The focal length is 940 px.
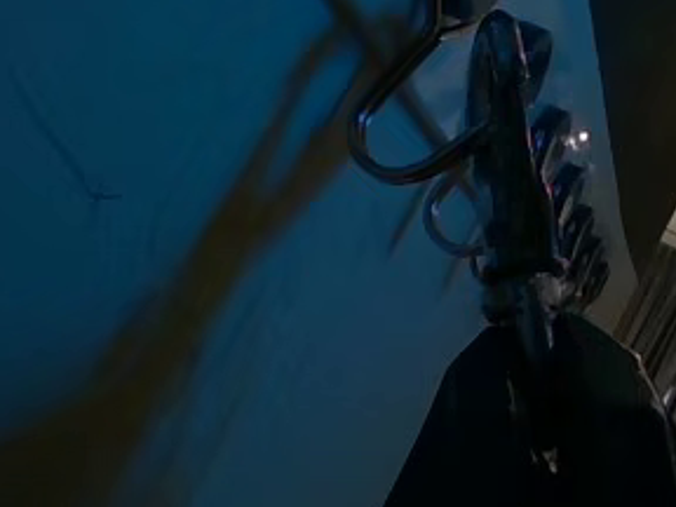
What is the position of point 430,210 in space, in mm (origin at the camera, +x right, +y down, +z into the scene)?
(13, -6, 131)

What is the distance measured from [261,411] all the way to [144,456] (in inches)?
0.89

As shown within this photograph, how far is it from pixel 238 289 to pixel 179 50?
3.2 centimetres

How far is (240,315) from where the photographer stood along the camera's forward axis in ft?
0.350

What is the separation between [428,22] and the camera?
10.6 centimetres

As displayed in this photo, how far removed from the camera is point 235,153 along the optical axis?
92 millimetres

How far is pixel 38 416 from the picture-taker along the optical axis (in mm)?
85

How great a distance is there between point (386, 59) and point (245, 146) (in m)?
0.022

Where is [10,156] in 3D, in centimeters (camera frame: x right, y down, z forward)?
(-2.3, -0.7, 7.0)

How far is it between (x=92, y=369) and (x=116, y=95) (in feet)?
0.088

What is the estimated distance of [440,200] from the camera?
0.445ft

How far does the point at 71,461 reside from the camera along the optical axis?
0.092 metres

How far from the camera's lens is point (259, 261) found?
0.105m

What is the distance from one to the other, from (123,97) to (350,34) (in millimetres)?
30

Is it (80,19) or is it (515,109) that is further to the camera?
(515,109)

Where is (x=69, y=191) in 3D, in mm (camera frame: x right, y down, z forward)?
(-21, -5, 76)

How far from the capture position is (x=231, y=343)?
0.355ft

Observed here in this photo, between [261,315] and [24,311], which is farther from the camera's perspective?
[261,315]

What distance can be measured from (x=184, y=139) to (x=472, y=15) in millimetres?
39

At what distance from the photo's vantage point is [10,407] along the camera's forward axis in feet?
0.269
